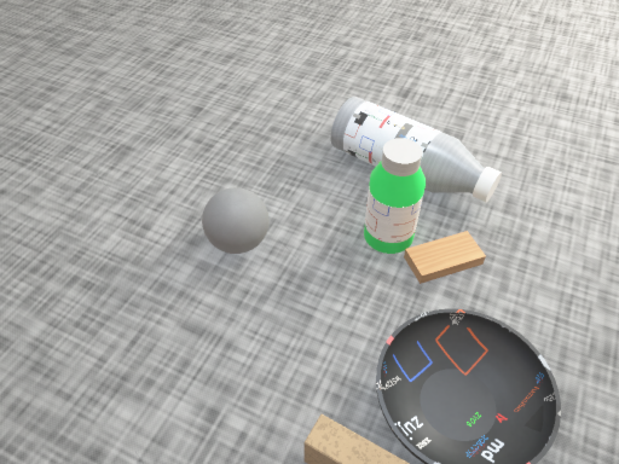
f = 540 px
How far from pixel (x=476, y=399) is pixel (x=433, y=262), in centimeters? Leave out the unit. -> 11.8
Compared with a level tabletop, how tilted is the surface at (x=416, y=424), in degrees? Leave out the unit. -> 27
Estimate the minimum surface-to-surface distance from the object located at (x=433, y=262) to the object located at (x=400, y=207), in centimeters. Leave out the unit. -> 0.6
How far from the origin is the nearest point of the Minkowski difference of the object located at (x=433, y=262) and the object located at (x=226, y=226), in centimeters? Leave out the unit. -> 11.9
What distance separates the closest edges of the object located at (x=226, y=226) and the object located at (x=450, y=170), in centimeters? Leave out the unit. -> 11.4
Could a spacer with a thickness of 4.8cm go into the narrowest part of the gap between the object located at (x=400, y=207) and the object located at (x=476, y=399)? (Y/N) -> Y.
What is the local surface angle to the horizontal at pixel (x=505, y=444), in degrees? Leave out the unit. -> 29
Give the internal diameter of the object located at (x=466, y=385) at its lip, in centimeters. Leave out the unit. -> 11.5
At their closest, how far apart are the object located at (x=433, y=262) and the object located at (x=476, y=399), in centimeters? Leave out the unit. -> 4.9
